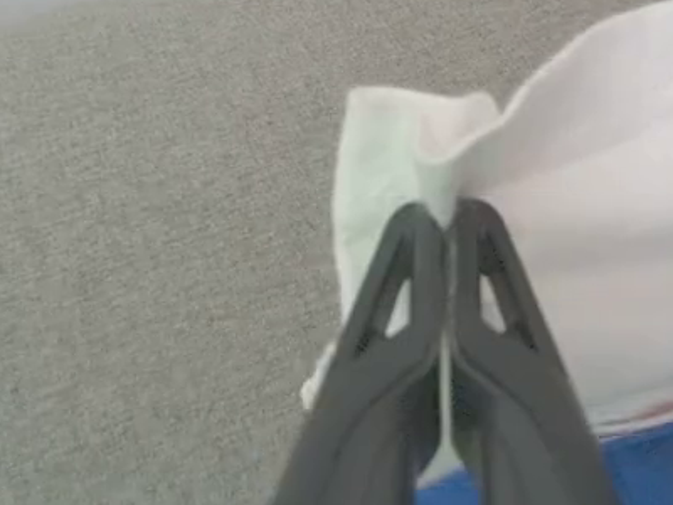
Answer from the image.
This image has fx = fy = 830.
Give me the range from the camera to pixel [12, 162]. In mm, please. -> about 278 mm
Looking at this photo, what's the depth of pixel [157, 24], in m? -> about 0.306 m
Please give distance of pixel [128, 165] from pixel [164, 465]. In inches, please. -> about 3.8 in
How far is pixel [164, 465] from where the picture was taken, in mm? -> about 216 mm
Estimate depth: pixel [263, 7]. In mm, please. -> about 302 mm
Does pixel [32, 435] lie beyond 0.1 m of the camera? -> yep
